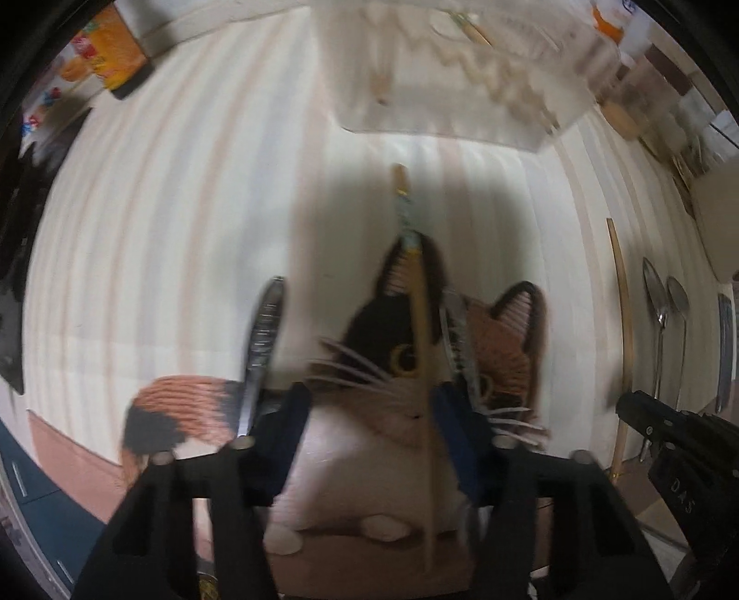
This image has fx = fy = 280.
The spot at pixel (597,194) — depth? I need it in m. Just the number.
0.15

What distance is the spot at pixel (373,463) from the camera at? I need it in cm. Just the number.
13

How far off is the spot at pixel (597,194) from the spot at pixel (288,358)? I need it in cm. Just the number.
24

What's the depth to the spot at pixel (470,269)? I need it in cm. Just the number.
14

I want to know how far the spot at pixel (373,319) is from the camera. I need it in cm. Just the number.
13

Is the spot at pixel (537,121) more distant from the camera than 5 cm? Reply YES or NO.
YES.

